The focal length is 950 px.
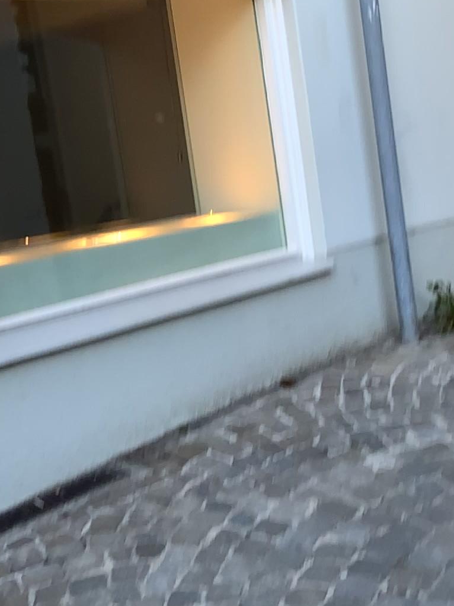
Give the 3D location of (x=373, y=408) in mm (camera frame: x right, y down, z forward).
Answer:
(468, 336, 3044)

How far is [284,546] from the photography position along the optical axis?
2403 mm

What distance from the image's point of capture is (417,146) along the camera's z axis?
4164 mm

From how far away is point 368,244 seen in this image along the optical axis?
155 inches

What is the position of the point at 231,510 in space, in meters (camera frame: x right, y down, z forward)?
(0.01, 0.56, 2.63)

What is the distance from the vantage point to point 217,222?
12.5 feet

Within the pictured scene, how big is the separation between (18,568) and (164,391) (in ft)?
3.02

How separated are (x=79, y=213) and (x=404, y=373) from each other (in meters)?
1.26

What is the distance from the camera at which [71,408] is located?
3.08m

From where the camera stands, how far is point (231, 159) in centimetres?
398

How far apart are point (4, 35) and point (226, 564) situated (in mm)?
2377

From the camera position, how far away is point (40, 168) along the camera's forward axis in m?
3.16

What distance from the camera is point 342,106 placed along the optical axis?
3857mm

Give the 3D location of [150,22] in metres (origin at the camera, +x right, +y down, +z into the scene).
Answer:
(-0.35, -1.30, 4.31)

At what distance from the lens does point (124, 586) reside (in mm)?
2363

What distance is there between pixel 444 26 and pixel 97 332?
2279 mm
